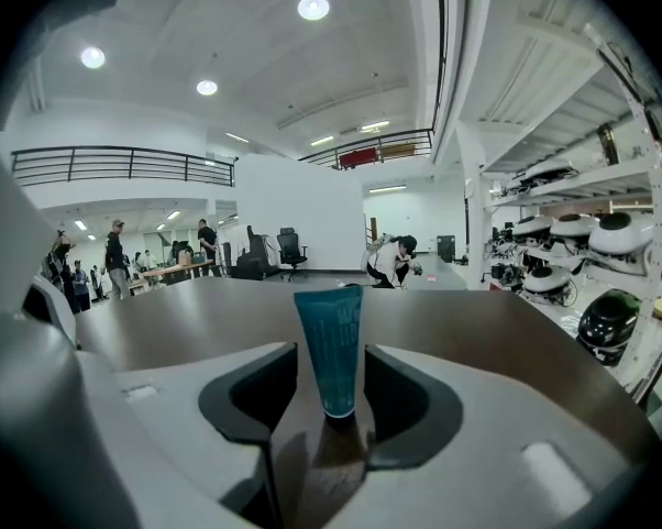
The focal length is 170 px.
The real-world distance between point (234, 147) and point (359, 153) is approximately 5283 millimeters.
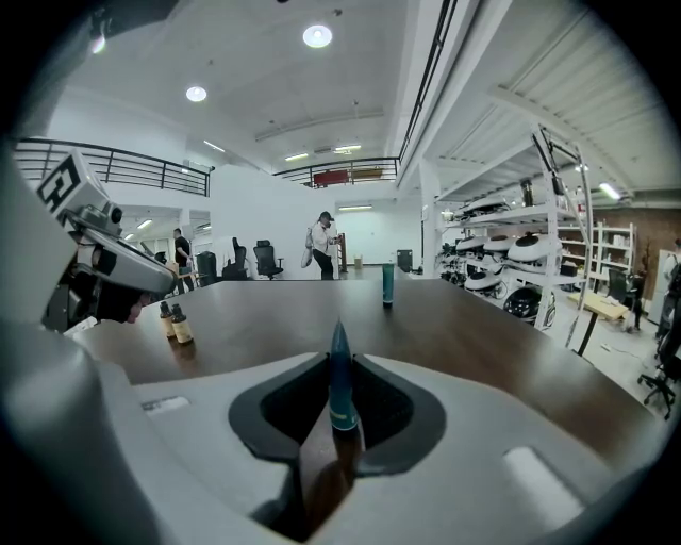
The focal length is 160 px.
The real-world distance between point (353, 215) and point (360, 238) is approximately 910 millimeters.
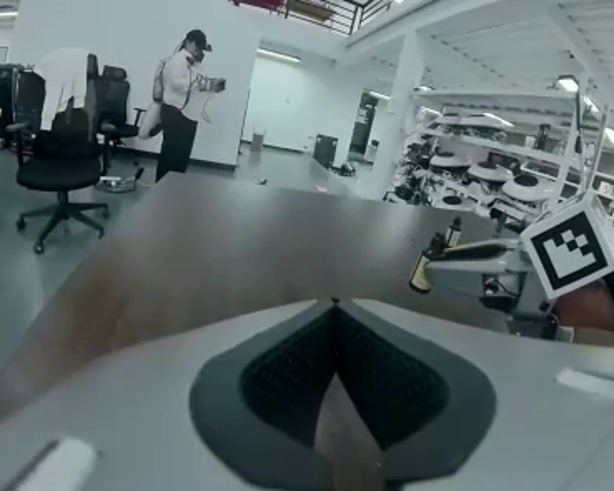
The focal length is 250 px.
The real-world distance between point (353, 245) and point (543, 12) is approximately 2535 millimeters.
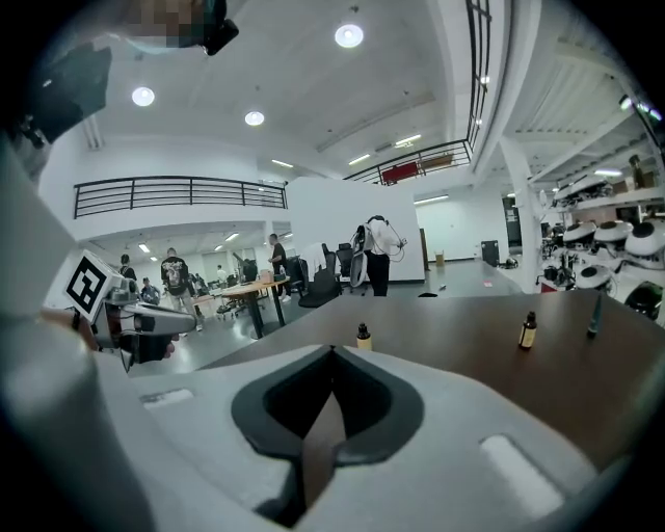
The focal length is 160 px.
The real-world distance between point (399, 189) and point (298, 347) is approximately 3719 millimeters.
